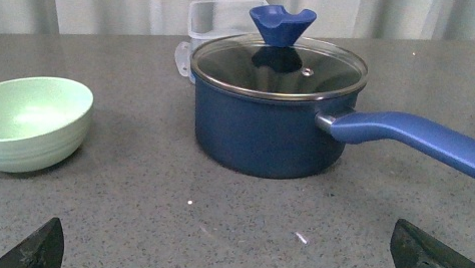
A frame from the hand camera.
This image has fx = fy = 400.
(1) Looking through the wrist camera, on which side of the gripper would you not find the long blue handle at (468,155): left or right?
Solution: left
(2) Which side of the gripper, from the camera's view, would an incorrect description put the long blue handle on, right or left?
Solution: left
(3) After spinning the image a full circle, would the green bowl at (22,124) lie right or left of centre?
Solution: left
